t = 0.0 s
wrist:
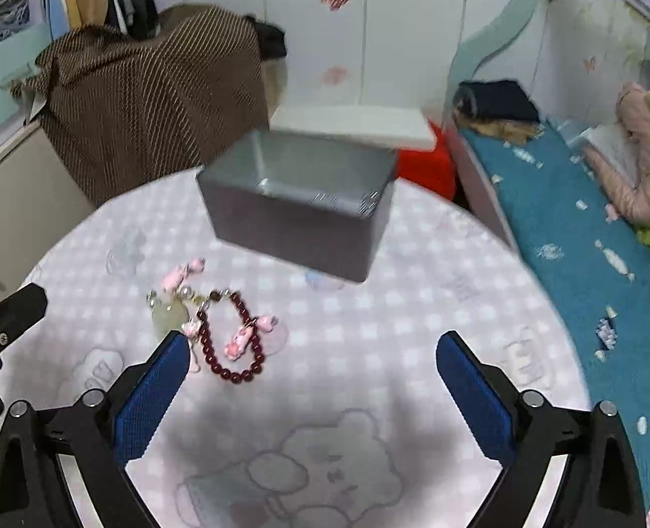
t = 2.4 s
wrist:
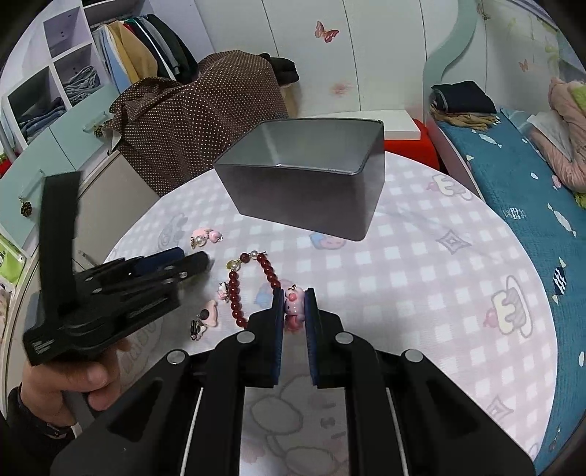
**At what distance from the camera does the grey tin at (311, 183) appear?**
Approx. 16.0 cm.

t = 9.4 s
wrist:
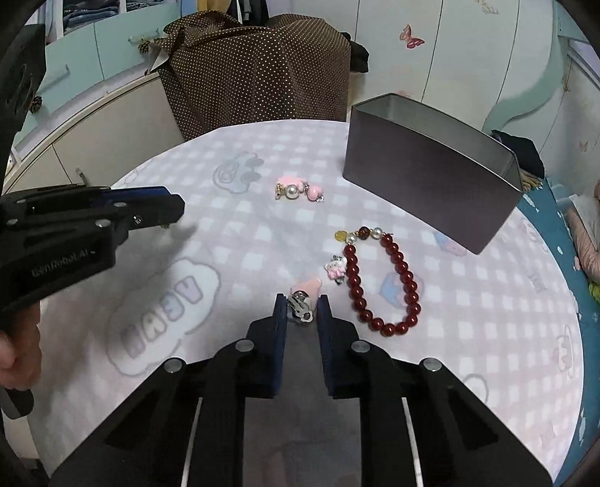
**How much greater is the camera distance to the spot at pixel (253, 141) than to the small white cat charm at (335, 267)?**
Approx. 10.6 cm.

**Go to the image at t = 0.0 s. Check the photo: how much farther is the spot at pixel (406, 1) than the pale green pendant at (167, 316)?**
Approx. 62.8 cm.

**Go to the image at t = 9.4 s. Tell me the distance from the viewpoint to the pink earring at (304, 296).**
Approx. 13.1 cm.

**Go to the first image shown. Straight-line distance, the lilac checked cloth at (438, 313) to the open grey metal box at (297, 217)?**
Approx. 12.6 cm.

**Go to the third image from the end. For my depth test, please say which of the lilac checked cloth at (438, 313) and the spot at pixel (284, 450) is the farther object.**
The lilac checked cloth at (438, 313).

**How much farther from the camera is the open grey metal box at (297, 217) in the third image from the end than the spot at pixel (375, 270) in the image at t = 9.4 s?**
6.4 cm.

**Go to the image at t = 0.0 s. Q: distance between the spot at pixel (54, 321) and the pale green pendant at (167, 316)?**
Approx. 13.8 cm.

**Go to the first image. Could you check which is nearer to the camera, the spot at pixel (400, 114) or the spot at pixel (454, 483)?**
The spot at pixel (454, 483).

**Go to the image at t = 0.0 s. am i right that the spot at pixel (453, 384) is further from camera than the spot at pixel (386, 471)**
No.

